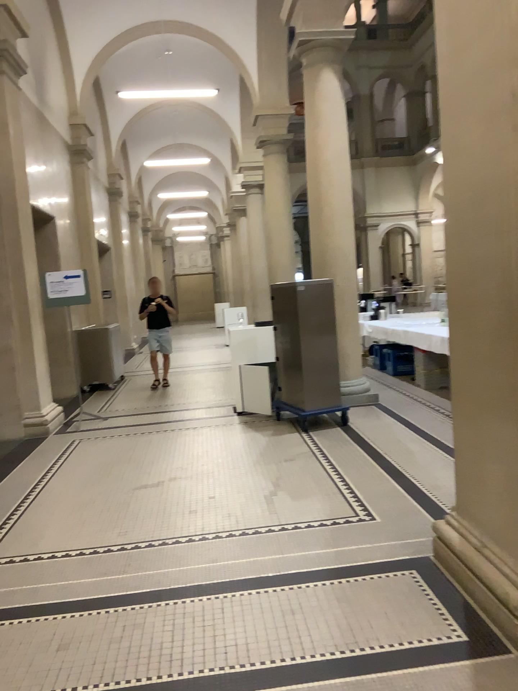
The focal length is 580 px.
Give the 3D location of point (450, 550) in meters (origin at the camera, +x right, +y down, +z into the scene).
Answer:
(0.90, 0.98, 2.73)

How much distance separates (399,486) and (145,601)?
198cm

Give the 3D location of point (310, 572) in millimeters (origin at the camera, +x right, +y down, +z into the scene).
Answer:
(252, 1147, 2887)

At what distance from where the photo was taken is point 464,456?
8.81ft

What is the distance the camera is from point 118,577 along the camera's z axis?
2.99m

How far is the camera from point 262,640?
7.74 ft

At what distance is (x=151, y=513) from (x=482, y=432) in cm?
229

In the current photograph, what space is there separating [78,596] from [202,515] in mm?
1043

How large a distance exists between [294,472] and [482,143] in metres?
2.89

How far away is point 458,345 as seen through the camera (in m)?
2.65

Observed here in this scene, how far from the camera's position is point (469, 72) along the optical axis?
7.86 feet

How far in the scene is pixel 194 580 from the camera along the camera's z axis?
2898 mm

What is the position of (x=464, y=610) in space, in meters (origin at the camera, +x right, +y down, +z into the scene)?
(0.88, 1.15, 2.47)

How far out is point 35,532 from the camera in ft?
12.1

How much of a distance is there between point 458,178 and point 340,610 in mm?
1972

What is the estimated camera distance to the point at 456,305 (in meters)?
2.68

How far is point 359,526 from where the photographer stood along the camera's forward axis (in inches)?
133
